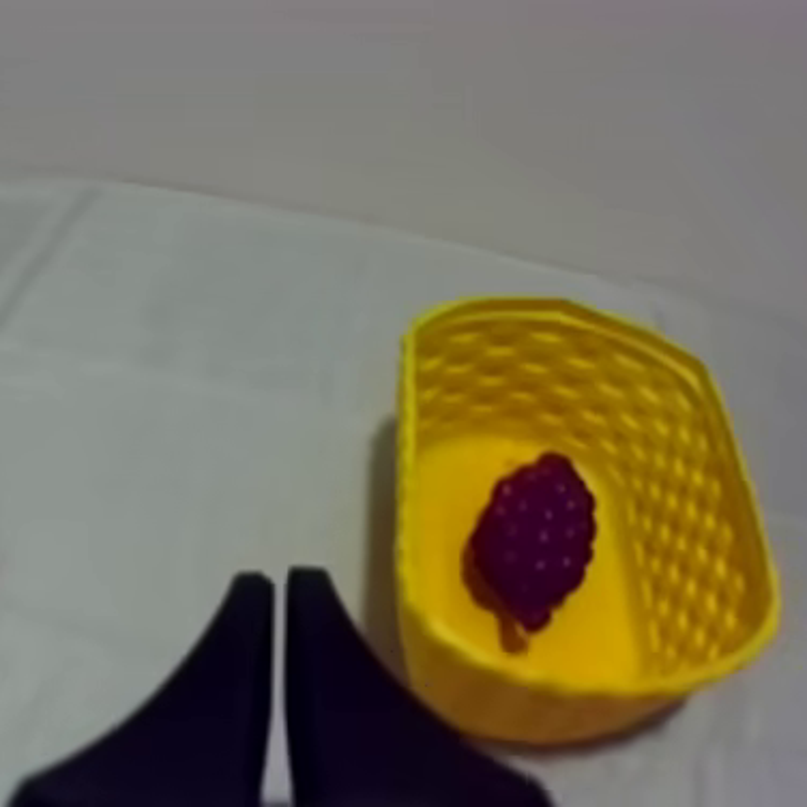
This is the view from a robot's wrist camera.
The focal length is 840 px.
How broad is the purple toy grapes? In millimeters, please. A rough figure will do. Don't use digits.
Seventy-two millimetres
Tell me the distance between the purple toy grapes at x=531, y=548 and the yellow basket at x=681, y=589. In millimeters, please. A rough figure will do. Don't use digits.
Eighty-seven millimetres
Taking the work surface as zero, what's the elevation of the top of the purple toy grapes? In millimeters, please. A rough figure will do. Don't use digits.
Fifty-six millimetres
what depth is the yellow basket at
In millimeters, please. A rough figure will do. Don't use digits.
Three hundred ninety-two millimetres
